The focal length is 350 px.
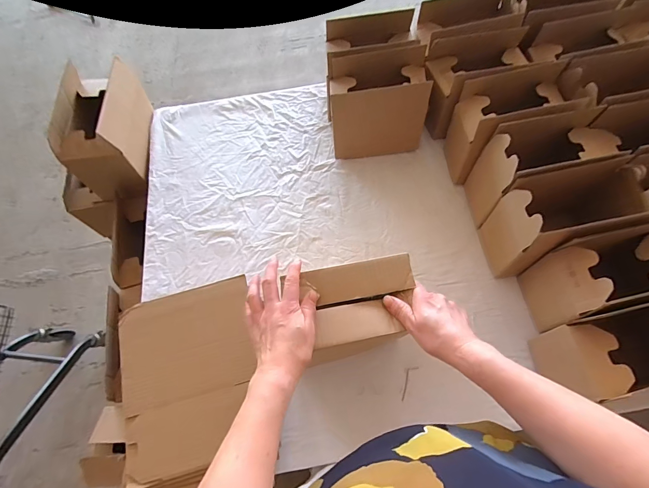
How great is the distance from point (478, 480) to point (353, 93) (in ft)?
2.091

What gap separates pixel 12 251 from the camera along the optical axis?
5.087 feet

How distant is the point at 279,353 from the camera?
16.10 inches

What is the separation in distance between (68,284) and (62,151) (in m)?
1.063

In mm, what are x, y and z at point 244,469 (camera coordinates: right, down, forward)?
(-74, 208, 320)

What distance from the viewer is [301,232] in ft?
2.403

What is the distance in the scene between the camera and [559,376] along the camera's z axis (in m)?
0.508

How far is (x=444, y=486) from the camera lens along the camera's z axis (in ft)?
0.911

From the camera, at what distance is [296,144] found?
2.715 feet

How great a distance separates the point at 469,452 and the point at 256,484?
0.199 meters

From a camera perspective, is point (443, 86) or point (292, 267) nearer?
point (292, 267)

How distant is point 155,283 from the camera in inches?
27.43

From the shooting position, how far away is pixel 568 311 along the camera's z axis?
535 millimetres

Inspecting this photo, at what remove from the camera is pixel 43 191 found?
5.303 feet

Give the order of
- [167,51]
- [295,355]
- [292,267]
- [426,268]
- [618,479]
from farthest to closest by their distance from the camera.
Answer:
[167,51]
[426,268]
[292,267]
[295,355]
[618,479]

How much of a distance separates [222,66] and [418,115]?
166.8 centimetres

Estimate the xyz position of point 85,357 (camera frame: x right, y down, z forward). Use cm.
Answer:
(-97.1, 46.2, 140.2)

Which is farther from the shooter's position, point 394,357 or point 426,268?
point 426,268

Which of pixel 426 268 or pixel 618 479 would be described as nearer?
pixel 618 479

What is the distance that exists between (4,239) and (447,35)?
1947 mm

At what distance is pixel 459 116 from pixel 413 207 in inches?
7.83

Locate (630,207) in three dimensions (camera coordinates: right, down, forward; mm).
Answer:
(493, -58, 557)

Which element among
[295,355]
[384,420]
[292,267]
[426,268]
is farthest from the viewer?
[426,268]
